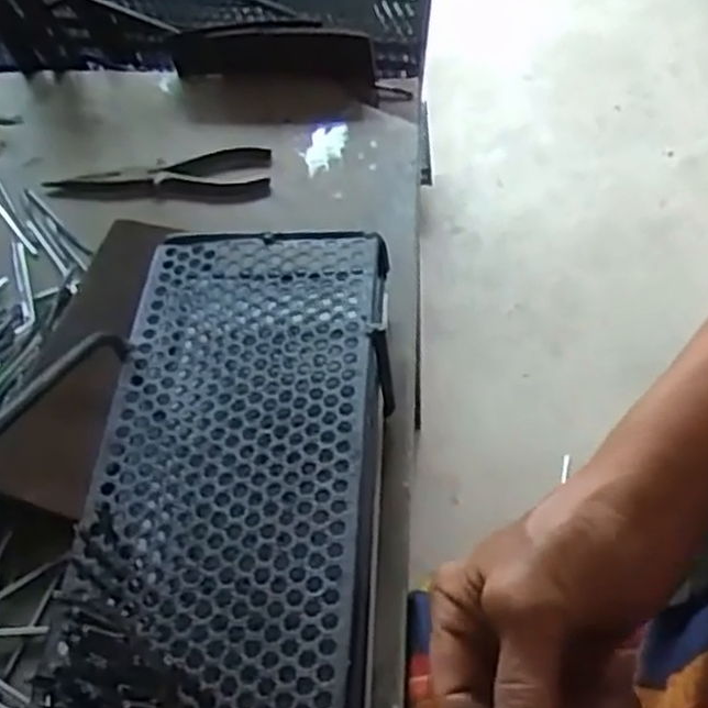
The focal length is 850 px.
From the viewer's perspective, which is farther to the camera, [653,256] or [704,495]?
[653,256]

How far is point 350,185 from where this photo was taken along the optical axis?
2.287ft

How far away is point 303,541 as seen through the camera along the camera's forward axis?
16.46 inches

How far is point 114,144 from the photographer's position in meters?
0.750

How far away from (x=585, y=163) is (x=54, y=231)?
39.53 inches

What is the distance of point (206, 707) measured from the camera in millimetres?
372

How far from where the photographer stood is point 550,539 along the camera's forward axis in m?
0.307

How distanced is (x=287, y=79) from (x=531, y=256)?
63.1cm

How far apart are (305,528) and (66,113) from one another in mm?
518

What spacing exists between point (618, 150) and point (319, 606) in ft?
4.125

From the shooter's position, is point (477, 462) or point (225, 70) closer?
point (225, 70)

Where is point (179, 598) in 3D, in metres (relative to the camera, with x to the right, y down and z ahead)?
(-0.084, 0.118, 0.407)

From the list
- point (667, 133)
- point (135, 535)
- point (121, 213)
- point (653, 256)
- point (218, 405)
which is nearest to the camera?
point (135, 535)

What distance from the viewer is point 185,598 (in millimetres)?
407

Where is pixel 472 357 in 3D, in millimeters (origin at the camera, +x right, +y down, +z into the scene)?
(167, 6, 1196)

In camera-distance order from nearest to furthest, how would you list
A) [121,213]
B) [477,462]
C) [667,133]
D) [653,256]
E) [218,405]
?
1. [218,405]
2. [121,213]
3. [477,462]
4. [653,256]
5. [667,133]

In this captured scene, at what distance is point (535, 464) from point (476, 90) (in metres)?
0.767

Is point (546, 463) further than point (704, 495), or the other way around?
point (546, 463)

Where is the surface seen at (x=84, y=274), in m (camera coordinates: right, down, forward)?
(-0.208, -0.061, 0.657)

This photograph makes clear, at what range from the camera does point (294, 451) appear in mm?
454

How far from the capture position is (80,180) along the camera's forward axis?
725 millimetres

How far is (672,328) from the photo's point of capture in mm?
1217

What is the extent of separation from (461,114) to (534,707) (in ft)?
4.320
